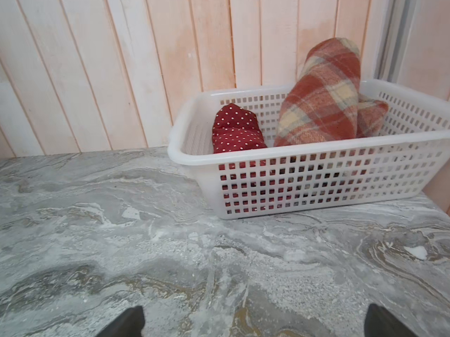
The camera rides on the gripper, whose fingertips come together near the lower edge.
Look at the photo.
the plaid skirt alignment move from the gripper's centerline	right: 8.1 centimetres and up: 4.4 centimetres
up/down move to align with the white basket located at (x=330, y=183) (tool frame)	down: 3.3 centimetres
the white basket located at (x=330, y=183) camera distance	28.2 centimetres
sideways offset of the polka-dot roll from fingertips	left: 4.4 centimetres
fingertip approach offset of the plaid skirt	25.7 centimetres
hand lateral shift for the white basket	right: 8.3 centimetres
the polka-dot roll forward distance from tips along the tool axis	33.4 centimetres
